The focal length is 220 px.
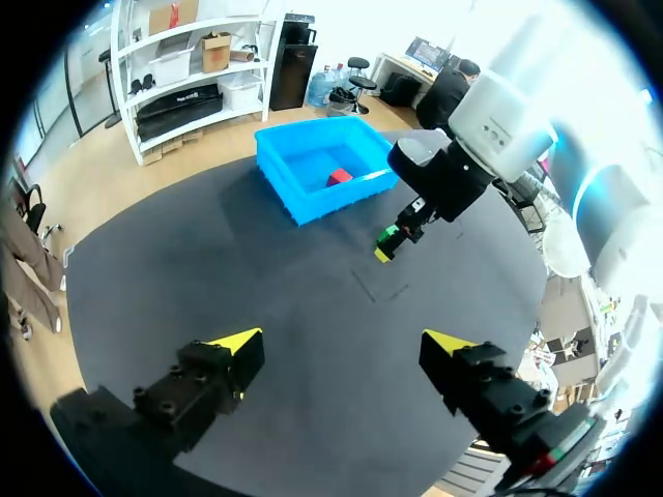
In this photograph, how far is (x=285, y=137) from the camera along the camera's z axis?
1.088 ft

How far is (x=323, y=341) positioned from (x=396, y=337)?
4.06 inches

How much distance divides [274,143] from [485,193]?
24.68 inches

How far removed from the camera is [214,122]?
136.4 cm

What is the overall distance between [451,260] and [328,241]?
9.34 inches

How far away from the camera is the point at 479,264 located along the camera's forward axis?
1.319ft

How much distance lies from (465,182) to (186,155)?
1692mm

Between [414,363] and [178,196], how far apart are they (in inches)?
17.93

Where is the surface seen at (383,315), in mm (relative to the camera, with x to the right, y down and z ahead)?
(59, 87, 293)

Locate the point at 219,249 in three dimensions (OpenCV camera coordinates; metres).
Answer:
(-0.169, -0.006, 0.268)

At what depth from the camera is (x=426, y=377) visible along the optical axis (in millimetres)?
265

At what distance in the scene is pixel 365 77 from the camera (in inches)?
72.13

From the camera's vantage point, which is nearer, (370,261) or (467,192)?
(467,192)

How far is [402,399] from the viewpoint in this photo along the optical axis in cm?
24.3

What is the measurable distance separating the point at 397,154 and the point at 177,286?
0.320 meters

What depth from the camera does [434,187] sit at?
209 mm

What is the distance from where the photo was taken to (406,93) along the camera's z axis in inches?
85.94

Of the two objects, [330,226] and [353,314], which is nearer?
[353,314]

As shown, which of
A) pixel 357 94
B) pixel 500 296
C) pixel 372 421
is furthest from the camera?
pixel 357 94

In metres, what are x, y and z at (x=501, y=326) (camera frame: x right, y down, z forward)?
(0.336, 0.153, 0.347)

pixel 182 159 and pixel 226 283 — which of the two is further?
pixel 182 159

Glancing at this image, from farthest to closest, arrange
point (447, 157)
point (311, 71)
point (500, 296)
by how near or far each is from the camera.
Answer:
point (311, 71), point (500, 296), point (447, 157)

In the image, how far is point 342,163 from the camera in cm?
40.9
